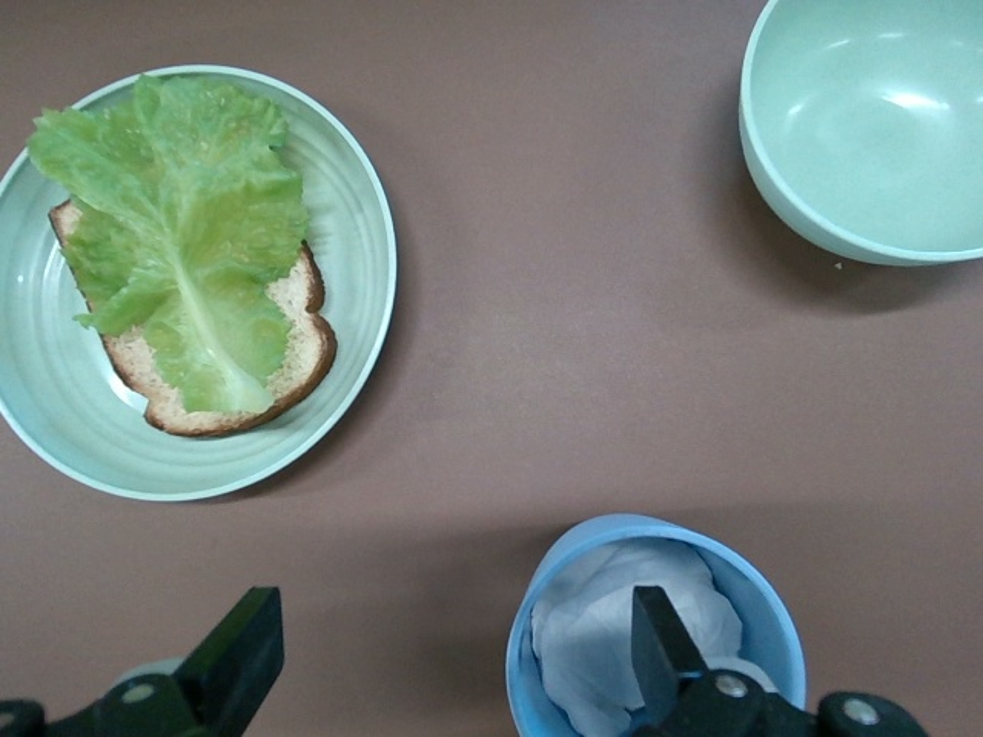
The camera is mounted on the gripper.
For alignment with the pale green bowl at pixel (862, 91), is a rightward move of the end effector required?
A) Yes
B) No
A) Yes
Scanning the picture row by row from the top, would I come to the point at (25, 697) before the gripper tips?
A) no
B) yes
A) no
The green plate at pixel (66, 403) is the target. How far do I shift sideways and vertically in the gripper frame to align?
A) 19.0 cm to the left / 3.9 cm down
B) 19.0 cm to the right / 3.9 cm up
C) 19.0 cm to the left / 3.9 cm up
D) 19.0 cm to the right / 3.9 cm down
C) 19.0 cm to the left / 3.9 cm up
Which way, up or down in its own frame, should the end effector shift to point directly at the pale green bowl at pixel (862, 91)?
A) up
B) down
A) up
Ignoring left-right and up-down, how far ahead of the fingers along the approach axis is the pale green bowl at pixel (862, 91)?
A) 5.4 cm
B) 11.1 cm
B) 11.1 cm
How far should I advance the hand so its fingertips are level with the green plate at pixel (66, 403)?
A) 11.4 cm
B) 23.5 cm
A) 11.4 cm
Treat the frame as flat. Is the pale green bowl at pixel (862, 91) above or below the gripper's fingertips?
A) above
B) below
A) above
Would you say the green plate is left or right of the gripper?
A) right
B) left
B) left
